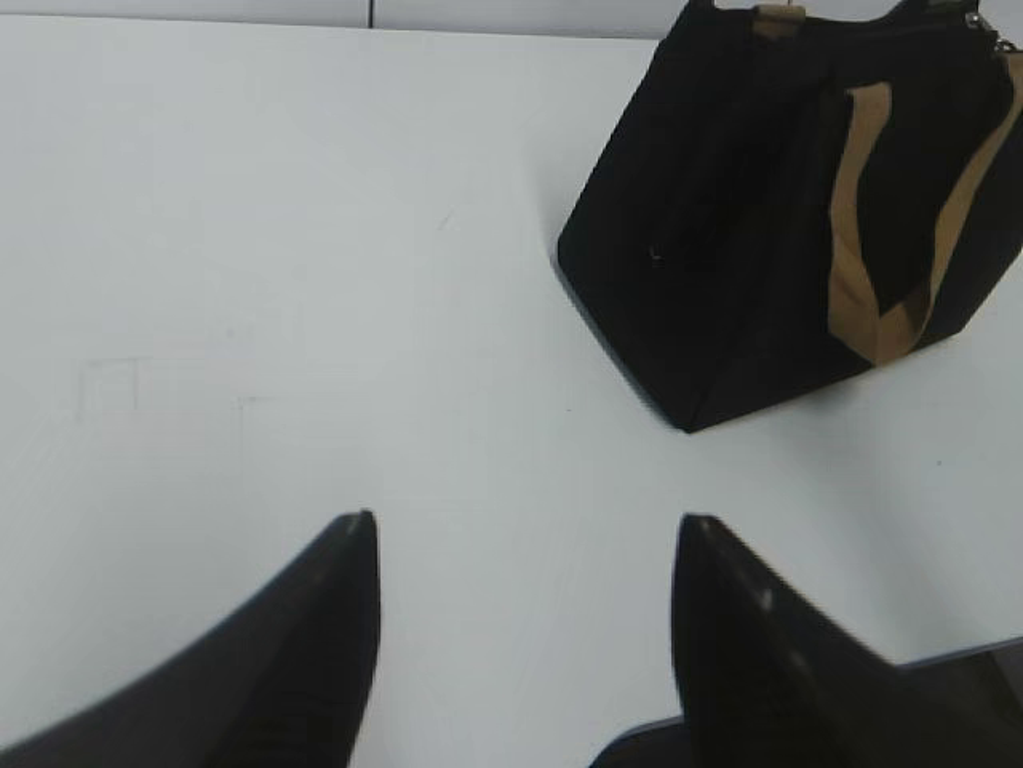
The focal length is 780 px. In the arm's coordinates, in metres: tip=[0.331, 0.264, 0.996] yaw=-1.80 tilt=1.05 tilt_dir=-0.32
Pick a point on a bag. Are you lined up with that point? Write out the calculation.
Bag: pixel (752, 239)
Spot straight below the gripper: below the picture
Gap right in the picture ≈ 0.118 m
Gap up in the picture ≈ 0.211 m
Picture right, in the arm's axes = (cos(yaw), sin(yaw)) = (cos(-1.80), sin(-1.80)) = (-0.227, -0.974)
Picture up, in the arm's axes = (-sin(yaw), cos(yaw)) = (0.974, -0.227)
Move = gap right × picture right + gap up × picture up = 0.118 × (-0.227, -0.974) + 0.211 × (0.974, -0.227) = (0.179, -0.163) m
Target = tip + move = (0.331, 0.264) + (0.179, -0.163) = (0.510, 0.101) m
Distance to move = √(0.179² + (-0.163)²) = 0.242 m
Lined up (within 0.02 m)? 0.242 ≥ 0.02, so no
